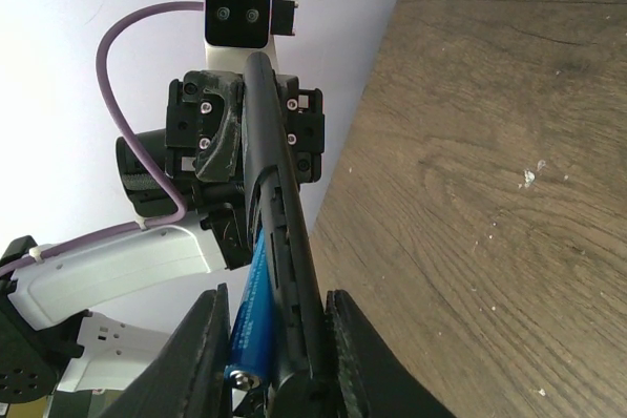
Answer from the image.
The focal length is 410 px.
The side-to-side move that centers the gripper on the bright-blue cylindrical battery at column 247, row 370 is 0.9 centimetres to the left.
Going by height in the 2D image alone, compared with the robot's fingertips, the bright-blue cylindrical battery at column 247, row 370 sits lower.
